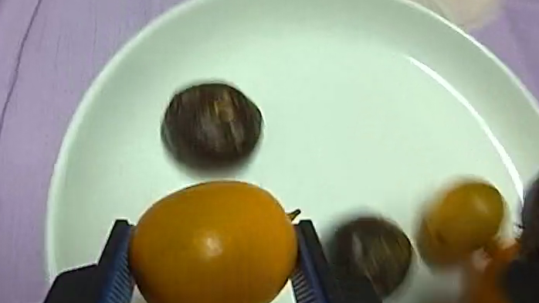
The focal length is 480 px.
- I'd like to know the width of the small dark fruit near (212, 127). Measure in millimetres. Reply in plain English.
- The small dark fruit near (212, 127) has a width of 41 millimetres.
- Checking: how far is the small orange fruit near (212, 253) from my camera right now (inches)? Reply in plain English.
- The small orange fruit near (212, 253) has a depth from the camera of 3.9 inches.
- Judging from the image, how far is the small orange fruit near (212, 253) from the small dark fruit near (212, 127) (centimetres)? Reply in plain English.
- The distance from the small orange fruit near (212, 253) to the small dark fruit near (212, 127) is 9.3 centimetres.
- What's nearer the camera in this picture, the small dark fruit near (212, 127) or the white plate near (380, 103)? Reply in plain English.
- Between the small dark fruit near (212, 127) and the white plate near (380, 103), the one that comes first in depth is the small dark fruit.
